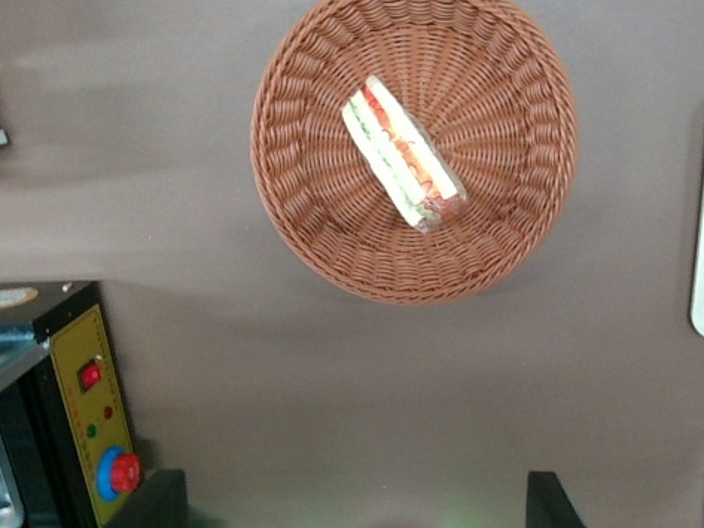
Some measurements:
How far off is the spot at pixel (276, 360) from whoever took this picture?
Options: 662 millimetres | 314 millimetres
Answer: 662 millimetres
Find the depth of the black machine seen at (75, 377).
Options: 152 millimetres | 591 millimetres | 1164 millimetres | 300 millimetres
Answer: 591 millimetres
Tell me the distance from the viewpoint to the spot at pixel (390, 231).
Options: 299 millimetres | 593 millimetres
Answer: 593 millimetres
